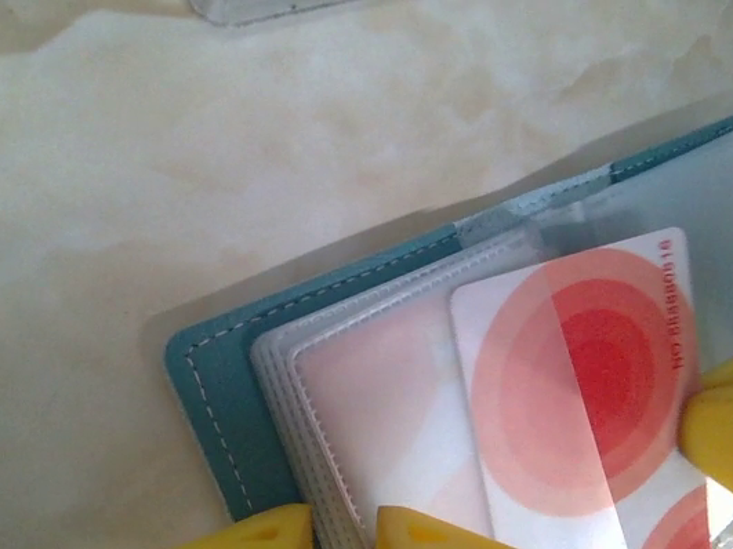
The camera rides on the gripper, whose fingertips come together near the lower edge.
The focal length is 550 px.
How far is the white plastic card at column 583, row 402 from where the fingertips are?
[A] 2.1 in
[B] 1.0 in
[A] 2.1 in

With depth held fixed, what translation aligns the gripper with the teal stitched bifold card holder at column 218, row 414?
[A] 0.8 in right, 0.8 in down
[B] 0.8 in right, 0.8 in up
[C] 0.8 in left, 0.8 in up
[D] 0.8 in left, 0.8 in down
[C] 0.8 in left, 0.8 in up

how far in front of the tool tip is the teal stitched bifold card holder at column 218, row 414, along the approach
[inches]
0.2 in.

